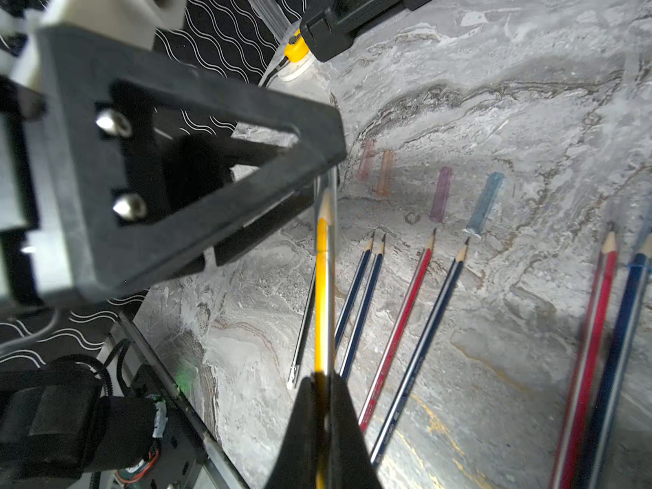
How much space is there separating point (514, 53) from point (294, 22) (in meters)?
0.64

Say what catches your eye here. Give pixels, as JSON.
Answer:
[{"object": "clear plastic tube cover", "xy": [332, 190]}, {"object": "yellow wooden pencil", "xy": [321, 296]}]

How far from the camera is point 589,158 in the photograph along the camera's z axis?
180 millimetres

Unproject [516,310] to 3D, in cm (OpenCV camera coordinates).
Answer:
(12.0, 3.9, 17.1)

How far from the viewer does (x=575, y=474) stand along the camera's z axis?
13.1 cm

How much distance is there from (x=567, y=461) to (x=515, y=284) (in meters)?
0.09

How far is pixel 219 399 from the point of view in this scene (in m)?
0.30

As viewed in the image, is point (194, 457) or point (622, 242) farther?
point (194, 457)

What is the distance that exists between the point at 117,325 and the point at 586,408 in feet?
2.17

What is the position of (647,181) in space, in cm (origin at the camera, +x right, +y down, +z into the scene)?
(19.0, -3.4, 15.8)

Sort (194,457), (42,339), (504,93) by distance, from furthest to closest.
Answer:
(42,339) > (194,457) > (504,93)

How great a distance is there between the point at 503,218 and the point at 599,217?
0.165 ft

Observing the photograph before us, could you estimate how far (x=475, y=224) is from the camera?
207mm

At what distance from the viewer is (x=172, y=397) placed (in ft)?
1.10

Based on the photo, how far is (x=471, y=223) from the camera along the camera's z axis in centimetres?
21.0

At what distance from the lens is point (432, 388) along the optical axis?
182 mm

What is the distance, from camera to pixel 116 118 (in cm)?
7.5

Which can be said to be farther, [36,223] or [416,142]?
[416,142]
